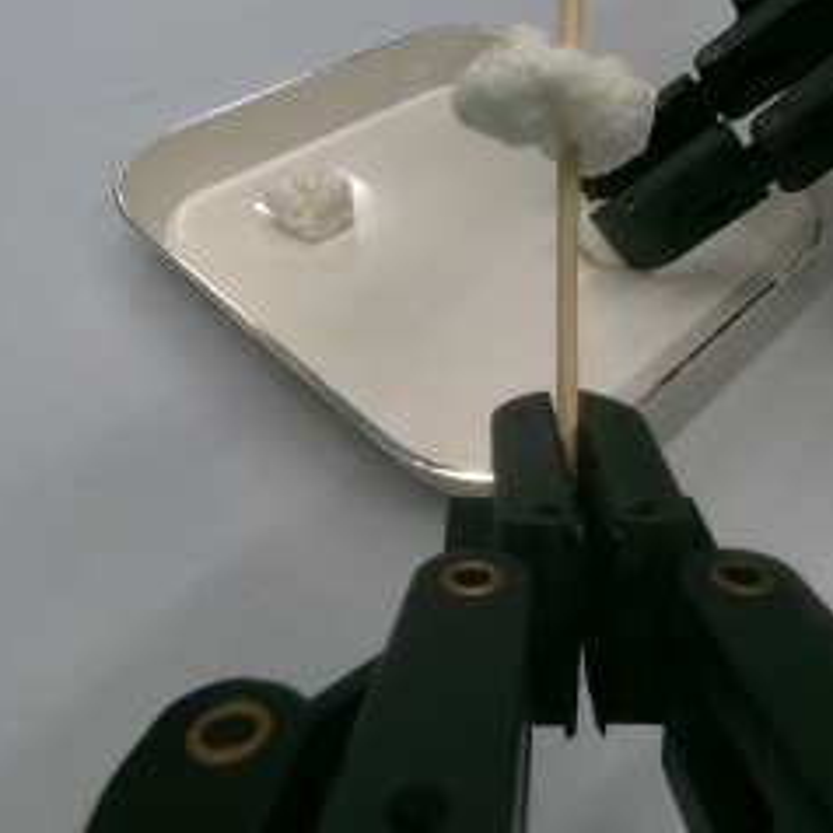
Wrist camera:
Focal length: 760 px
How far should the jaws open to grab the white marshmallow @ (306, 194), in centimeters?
Close to 2.2 centimeters.
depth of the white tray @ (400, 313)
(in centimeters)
It's 19.4 centimeters away.
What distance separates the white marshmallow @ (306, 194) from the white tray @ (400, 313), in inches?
Looks like 1.7 inches.
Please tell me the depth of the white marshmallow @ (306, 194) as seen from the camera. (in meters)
0.204 meters from the camera.
